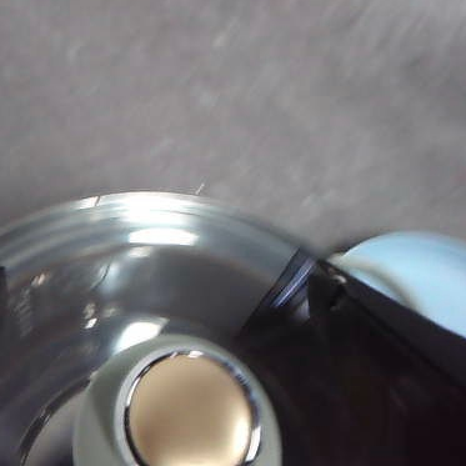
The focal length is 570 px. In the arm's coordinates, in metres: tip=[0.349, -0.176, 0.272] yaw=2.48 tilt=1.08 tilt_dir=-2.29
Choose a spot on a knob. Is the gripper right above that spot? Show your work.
Knob: at (188, 416)
Going straight down, the gripper lands at: (139, 378)
Error right in the image ~ 0.015 m
Error up in the image ~ -0.011 m
Image right, in the arm's axes = (cos(yaw), sin(yaw)) = (cos(2.48), sin(2.48)) = (-0.789, 0.614)
Image up, in the arm's axes = (-sin(yaw), cos(yaw)) = (-0.614, -0.789)
Move = error right * image right + error up * image up = 0.015 * (-0.789, 0.614) + (-0.011) * (-0.614, -0.789) = (-0.005, 0.018) m
New position = tip + move = (0.349, -0.176) + (-0.005, 0.018) = (0.344, -0.158) m
Length of the move = sqrt((-0.005)**2 + 0.018**2) = 0.019 m
Lined up (within 0.02 m)? 0.019 < 0.02, so yes
